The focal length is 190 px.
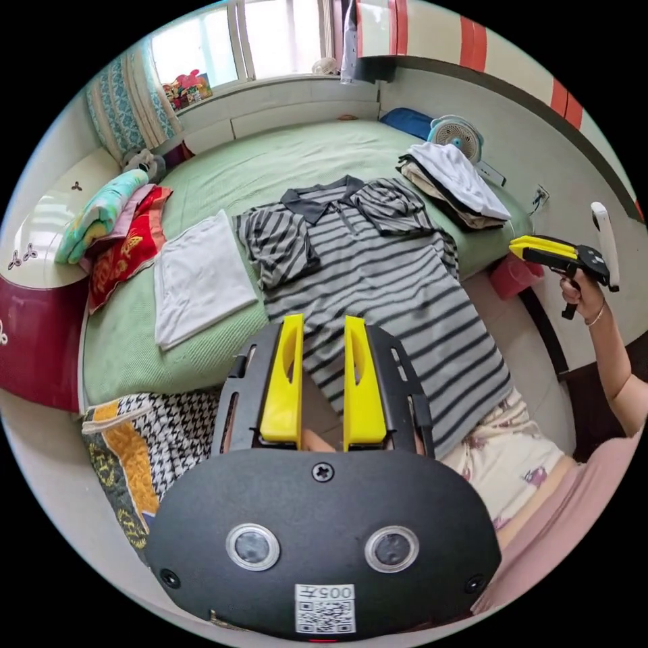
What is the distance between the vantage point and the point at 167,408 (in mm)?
345

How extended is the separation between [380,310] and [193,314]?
1.359 ft

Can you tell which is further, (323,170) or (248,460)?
(323,170)

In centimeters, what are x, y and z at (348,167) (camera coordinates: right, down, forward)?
(8.6, -62.6, 57.7)

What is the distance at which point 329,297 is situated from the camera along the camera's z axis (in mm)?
396

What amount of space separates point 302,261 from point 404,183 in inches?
20.27

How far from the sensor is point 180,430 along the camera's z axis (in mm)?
352

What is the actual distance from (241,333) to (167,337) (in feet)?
0.628

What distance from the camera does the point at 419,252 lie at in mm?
424

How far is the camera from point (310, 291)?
402 mm

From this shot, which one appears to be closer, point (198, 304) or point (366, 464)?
point (366, 464)

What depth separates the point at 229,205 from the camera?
0.509m

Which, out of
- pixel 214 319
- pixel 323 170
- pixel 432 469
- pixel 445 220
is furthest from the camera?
pixel 323 170

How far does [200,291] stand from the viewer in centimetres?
40.0

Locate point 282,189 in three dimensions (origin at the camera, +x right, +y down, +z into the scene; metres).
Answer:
(-0.147, -0.464, 0.525)

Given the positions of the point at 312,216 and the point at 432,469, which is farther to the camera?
the point at 312,216

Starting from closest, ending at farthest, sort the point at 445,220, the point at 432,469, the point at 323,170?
the point at 432,469, the point at 445,220, the point at 323,170

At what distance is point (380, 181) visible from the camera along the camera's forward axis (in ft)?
1.658

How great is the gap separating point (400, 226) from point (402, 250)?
0.238 ft

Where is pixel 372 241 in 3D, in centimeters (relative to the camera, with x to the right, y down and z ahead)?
(11.3, -21.4, 43.1)

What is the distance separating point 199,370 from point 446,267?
0.657m

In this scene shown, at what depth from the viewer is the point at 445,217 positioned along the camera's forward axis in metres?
0.469

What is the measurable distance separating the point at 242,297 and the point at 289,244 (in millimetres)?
166
